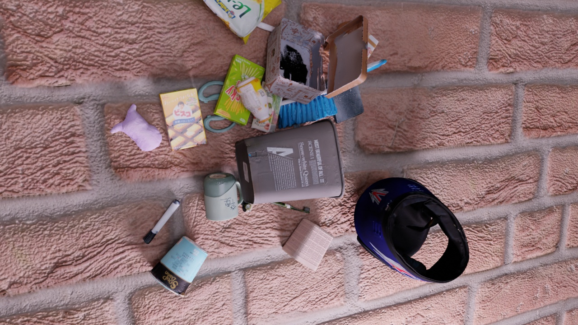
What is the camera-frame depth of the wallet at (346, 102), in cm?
116.6
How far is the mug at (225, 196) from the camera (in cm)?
105.7
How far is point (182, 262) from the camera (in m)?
0.981
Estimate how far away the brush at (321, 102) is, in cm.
108.3
